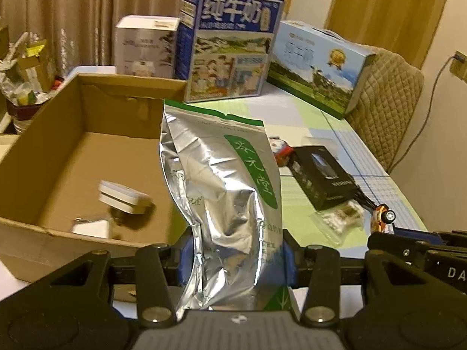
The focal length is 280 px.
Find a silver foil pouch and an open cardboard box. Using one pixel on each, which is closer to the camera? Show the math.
Silver foil pouch: pixel (220, 192), depth ≈ 13.8 cm
Open cardboard box: pixel (70, 154), depth ≈ 44.4 cm
Depths: 13.8 < 44.4
Closer: silver foil pouch
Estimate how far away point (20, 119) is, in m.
0.923
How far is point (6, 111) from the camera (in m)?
0.971
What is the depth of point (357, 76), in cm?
66.3
